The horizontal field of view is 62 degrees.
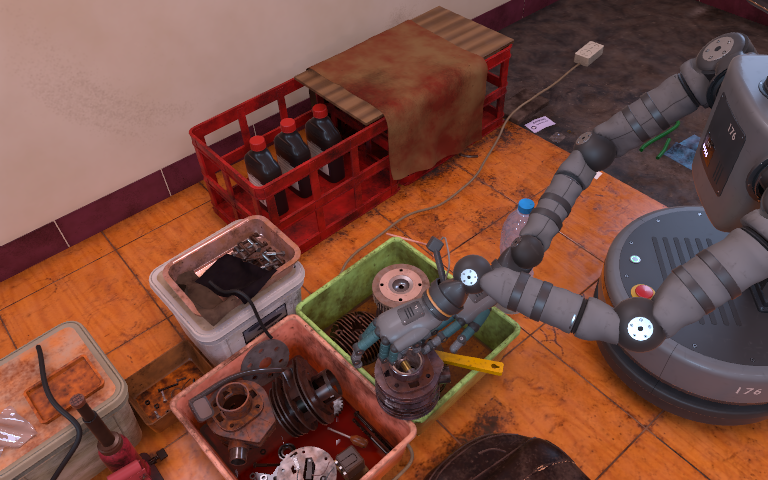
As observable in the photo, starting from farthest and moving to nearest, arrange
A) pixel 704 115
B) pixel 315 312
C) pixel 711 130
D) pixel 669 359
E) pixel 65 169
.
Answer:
pixel 704 115
pixel 65 169
pixel 315 312
pixel 669 359
pixel 711 130

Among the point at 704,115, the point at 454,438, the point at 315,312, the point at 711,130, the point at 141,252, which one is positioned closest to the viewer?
the point at 711,130

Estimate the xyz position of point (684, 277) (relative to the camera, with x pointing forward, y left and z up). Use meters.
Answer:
(0.897, -0.423, -0.053)

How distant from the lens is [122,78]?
154.7 cm

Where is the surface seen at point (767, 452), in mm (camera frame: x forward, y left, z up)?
(1241, -747, -414)

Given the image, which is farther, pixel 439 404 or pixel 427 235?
pixel 427 235

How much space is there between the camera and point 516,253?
1174mm

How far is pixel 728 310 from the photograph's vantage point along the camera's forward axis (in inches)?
47.57

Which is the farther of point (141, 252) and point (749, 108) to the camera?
point (141, 252)

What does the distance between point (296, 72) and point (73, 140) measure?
65.1 cm

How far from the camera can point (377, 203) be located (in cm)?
176.7

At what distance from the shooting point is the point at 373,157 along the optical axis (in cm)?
186.1

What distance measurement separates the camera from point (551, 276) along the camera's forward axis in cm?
156.9

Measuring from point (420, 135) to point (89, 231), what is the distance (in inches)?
36.54

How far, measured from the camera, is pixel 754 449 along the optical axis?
4.089 ft

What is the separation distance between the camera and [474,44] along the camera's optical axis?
1.805 metres

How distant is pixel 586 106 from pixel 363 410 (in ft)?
4.217

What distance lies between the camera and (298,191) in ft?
5.816

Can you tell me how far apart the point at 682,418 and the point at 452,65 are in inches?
40.47

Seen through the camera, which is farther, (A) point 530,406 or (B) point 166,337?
(B) point 166,337

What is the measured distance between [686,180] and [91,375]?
5.181 ft

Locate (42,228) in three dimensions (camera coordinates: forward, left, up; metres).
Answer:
(1.622, 0.869, 0.029)

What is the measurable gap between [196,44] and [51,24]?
0.348 m
